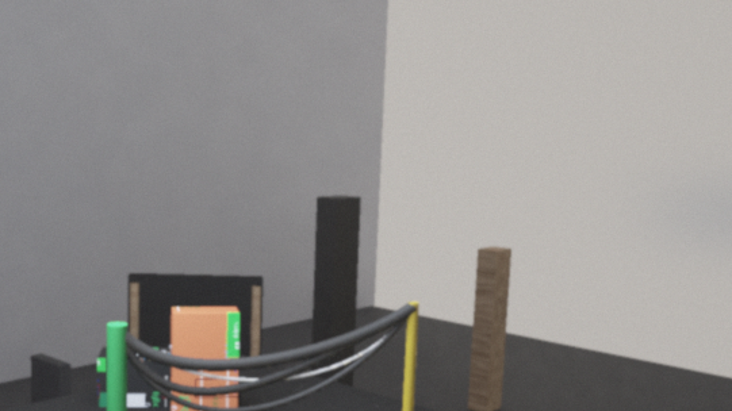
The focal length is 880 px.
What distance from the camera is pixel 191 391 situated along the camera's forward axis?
924 mm

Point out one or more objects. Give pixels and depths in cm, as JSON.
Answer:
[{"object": "box", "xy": [211, 342], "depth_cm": 116.4}]

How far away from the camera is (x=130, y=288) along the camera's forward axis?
266.3 cm

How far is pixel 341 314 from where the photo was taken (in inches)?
112.67

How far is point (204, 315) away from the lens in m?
1.158

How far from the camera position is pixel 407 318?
1.004m

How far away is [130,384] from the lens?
1.287m

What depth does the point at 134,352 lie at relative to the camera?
0.900 m

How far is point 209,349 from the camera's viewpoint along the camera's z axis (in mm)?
1164
